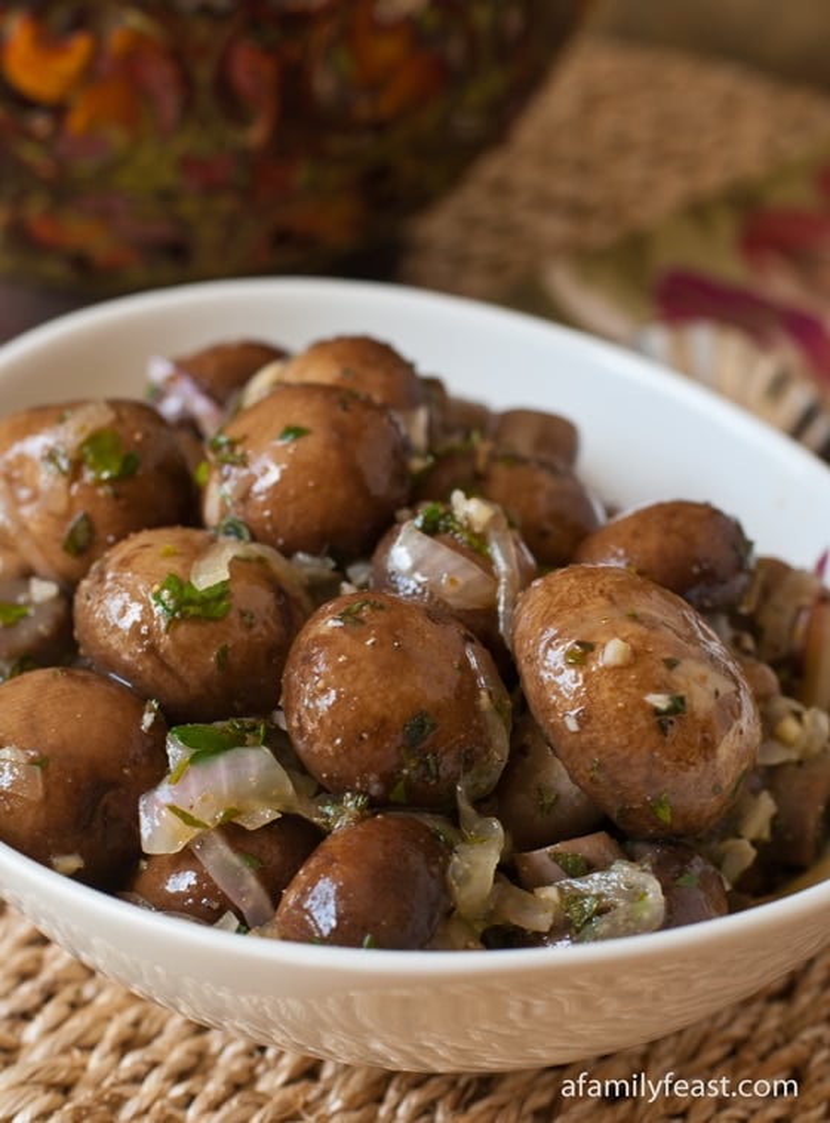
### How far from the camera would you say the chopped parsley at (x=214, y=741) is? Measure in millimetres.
about 283 millimetres

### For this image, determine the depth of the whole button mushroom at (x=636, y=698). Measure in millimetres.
about 272 millimetres

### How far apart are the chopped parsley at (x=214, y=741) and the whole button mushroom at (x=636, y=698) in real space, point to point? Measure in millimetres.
about 54 millimetres

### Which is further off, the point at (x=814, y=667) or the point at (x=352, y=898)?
the point at (x=814, y=667)

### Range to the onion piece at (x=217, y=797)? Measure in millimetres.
about 278 millimetres

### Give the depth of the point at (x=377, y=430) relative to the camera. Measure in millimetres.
about 310 millimetres

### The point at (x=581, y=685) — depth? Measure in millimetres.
about 273 millimetres

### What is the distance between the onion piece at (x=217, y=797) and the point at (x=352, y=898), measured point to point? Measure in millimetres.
about 26 millimetres

